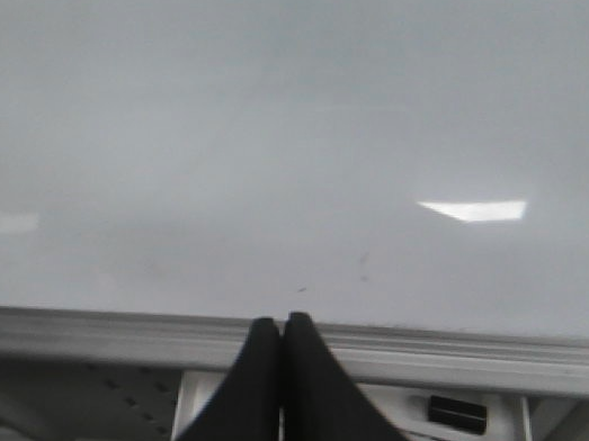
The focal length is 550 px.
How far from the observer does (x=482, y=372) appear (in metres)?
0.181

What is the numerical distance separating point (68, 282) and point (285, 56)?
0.117 m

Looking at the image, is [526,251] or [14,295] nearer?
[526,251]

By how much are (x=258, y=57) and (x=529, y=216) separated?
102mm

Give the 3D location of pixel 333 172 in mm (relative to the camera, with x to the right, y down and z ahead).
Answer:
(13, -16, 186)

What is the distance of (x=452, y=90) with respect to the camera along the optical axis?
0.177 m

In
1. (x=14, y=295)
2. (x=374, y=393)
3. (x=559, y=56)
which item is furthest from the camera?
(x=374, y=393)

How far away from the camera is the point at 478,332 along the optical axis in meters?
0.182

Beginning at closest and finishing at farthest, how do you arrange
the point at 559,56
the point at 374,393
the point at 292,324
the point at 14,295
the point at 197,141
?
the point at 292,324, the point at 559,56, the point at 197,141, the point at 14,295, the point at 374,393

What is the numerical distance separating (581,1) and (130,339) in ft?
0.609

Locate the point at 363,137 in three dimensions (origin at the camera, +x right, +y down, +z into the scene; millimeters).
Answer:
(23, -28, 183)

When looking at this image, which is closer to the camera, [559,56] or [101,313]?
[559,56]

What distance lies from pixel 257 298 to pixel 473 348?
0.241 ft

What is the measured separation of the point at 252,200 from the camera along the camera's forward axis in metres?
0.191

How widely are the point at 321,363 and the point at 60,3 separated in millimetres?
165

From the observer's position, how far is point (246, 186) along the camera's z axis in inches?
7.53

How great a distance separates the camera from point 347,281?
18.9 centimetres

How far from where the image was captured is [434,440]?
0.330 m

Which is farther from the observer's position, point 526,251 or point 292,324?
point 526,251

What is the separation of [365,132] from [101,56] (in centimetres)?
9.6

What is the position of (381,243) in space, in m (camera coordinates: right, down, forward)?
(0.029, 0.008, 0.186)

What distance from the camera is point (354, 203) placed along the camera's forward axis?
0.186 m

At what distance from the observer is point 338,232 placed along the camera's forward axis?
0.188 metres
